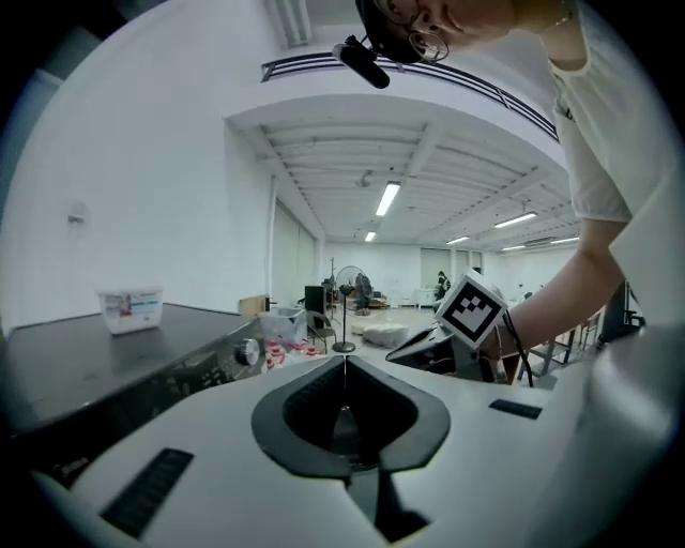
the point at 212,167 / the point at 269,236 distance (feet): 3.8
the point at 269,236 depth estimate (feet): 6.8
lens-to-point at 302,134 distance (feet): 5.5
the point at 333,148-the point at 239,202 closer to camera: point at 239,202
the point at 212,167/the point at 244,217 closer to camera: point at 212,167
